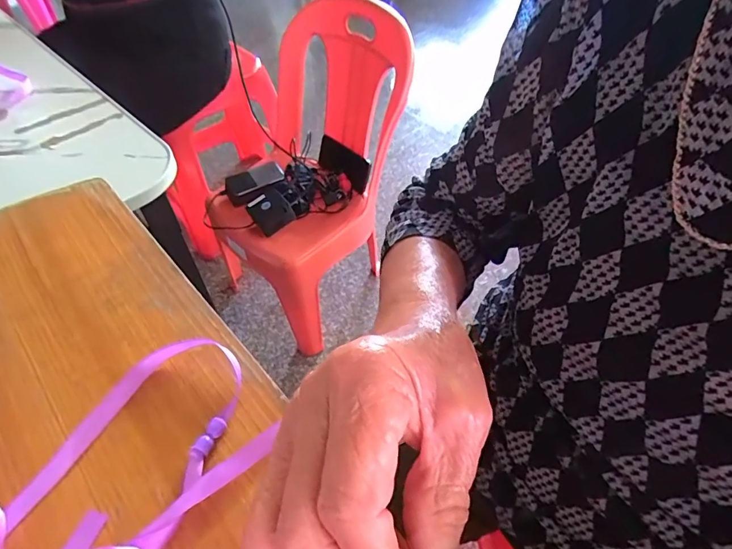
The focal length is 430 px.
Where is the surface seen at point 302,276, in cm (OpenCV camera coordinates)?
(-13.3, 0.4, 89.5)

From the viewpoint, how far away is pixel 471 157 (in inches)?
11.23

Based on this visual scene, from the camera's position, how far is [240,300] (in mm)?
1205

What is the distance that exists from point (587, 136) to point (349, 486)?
197mm

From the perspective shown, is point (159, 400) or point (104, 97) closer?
point (159, 400)

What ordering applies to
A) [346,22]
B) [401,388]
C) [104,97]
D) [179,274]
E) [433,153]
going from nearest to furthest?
[401,388], [179,274], [104,97], [346,22], [433,153]

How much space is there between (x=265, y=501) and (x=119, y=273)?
21.7cm

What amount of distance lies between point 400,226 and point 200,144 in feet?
4.382

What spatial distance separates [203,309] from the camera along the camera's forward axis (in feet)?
0.924

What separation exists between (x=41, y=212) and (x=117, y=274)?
0.101 m

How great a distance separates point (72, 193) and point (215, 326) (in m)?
0.189

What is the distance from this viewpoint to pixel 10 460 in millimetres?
215

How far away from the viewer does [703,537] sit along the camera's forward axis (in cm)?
21.6

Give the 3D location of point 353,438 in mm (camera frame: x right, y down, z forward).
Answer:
(-4, 49, 127)

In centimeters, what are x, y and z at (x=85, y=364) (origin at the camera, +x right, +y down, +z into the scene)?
(-16.2, 5.2, 24.8)

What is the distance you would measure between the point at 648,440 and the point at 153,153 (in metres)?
0.478

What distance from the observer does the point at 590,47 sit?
0.194 metres

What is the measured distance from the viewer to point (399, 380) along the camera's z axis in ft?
0.462

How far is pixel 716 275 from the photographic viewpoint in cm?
18.4

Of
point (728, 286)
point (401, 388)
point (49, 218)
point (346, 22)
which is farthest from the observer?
point (346, 22)

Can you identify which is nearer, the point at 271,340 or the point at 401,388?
the point at 401,388

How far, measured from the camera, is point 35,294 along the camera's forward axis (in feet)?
0.919

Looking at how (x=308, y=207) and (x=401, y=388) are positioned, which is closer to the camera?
(x=401, y=388)
